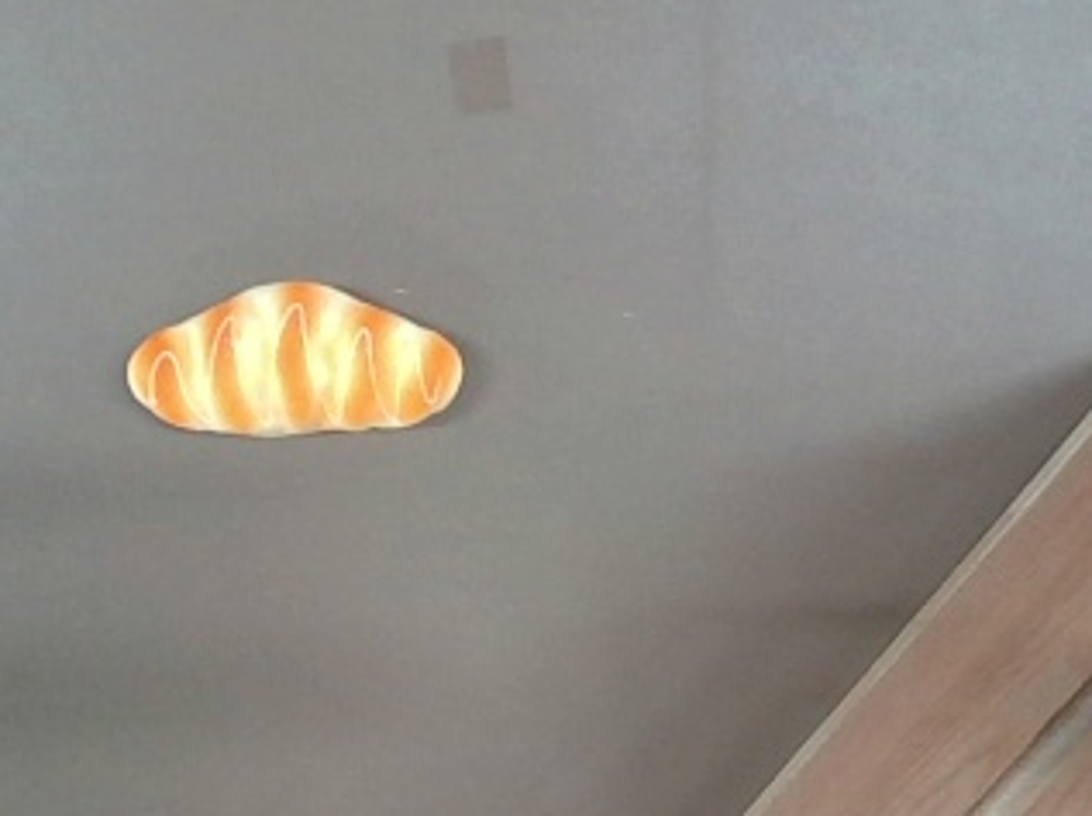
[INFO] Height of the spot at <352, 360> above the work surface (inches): 0.9
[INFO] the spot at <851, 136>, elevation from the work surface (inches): 0.0
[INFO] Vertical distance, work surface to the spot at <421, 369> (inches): 0.8
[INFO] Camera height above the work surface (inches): 22.4
